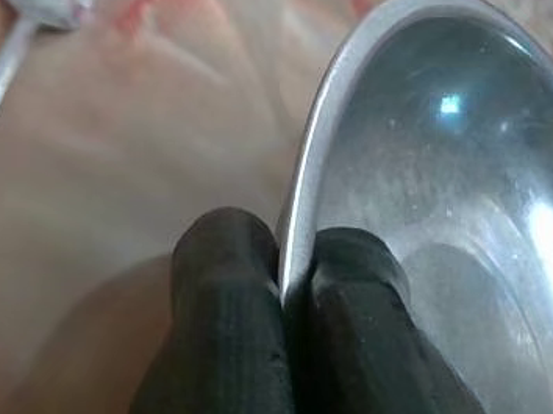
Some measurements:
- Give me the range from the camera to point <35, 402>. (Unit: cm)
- 11.5 cm
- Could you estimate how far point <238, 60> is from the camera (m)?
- 0.212 m
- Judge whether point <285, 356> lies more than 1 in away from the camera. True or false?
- true
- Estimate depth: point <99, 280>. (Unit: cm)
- 13.7 cm
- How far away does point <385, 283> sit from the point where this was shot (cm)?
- 8.2 cm
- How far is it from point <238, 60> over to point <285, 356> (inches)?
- 6.2 in
